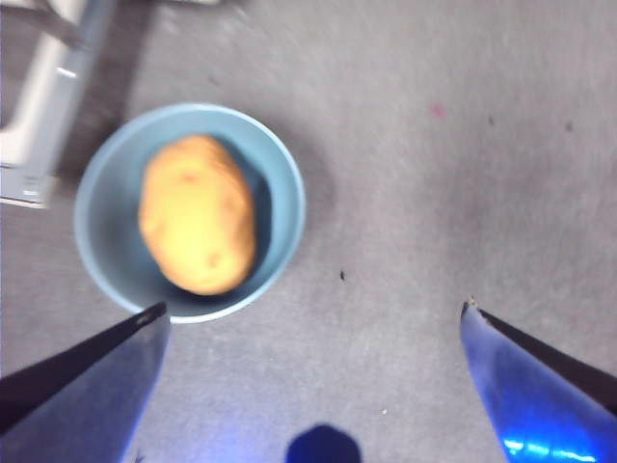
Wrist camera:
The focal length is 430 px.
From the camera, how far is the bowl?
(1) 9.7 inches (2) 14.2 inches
1
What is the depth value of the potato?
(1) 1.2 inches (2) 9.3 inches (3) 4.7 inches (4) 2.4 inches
2
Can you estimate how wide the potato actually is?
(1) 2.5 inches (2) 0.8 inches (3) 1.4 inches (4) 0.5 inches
1
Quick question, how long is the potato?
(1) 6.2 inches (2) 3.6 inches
2
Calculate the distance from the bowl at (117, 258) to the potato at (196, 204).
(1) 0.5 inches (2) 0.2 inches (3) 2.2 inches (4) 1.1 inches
3
